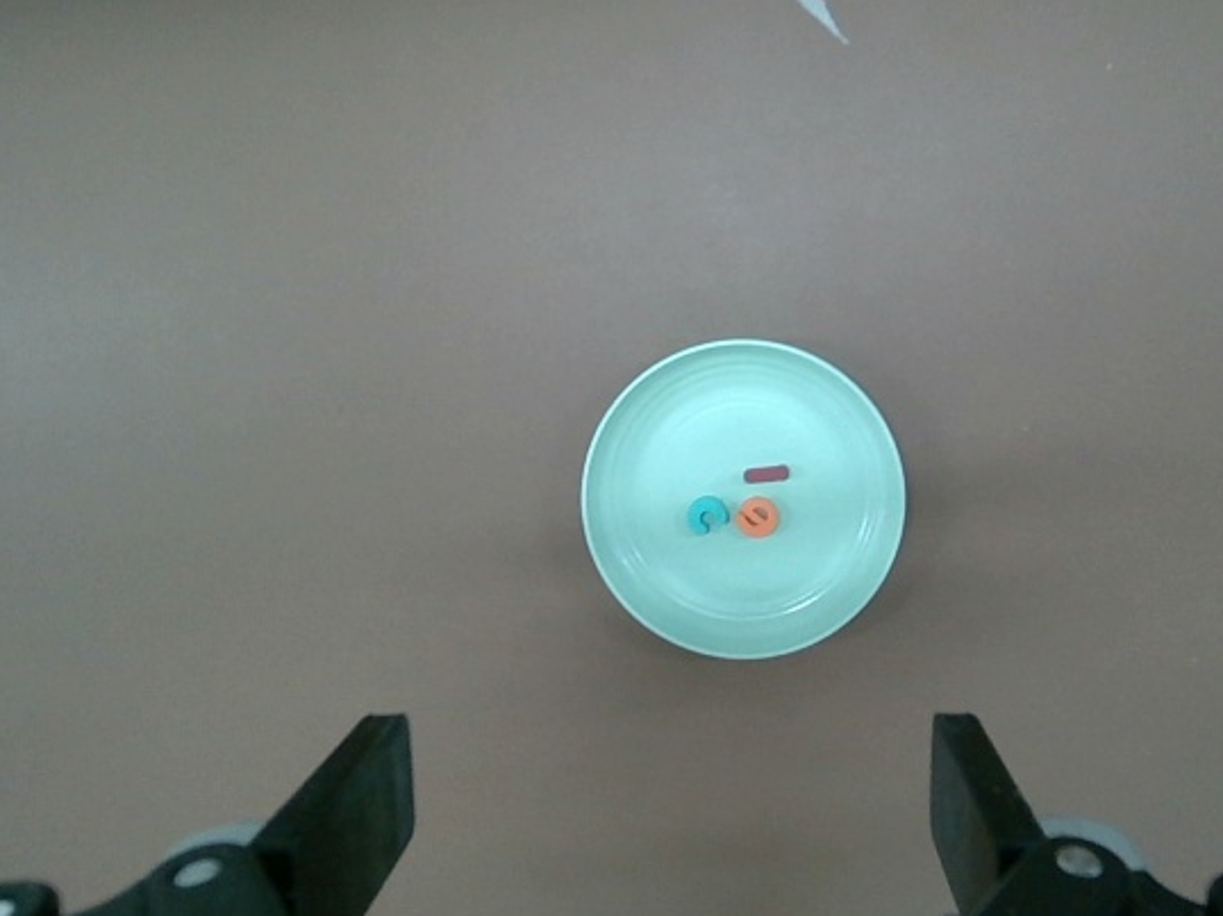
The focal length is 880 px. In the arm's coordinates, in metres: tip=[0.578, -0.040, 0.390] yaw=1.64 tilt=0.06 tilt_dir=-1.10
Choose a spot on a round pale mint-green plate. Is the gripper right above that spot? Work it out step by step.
Round pale mint-green plate: pixel (714, 412)
Going straight down, the gripper lands at: (751, 430)
Gap right in the picture: about -0.023 m
Gap up in the picture: about 0.012 m
Picture right, in the arm's axes = (cos(yaw), sin(yaw)) = (cos(1.64), sin(1.64)) = (-0.069, 0.998)
Picture up, in the arm's axes = (-sin(yaw), cos(yaw)) = (-0.998, -0.069)
Move = gap right * picture right + gap up * picture up = -0.023 * (-0.069, 0.998) + 0.012 * (-0.998, -0.069) = (-0.010, -0.024) m
Target = tip + move = (0.578, -0.040) + (-0.010, -0.024) = (0.568, -0.064) m
Distance to move = sqrt((-0.010)^2 + (-0.024)^2) = 0.026 m
Lined up (within 0.02 m)? 0.026 >= 0.02, so no
